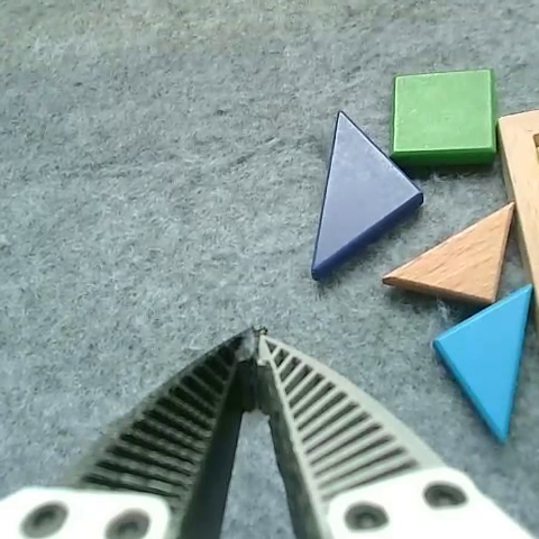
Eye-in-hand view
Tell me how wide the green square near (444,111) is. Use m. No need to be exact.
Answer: Roughly 0.03 meters.
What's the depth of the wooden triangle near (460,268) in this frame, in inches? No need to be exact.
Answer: Roughly 6 inches.
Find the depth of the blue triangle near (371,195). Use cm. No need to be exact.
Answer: Roughly 17 centimeters.
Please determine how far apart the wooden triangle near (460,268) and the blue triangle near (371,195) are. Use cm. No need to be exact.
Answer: Roughly 4 centimeters.
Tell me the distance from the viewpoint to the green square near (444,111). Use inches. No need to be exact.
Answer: Roughly 7 inches.
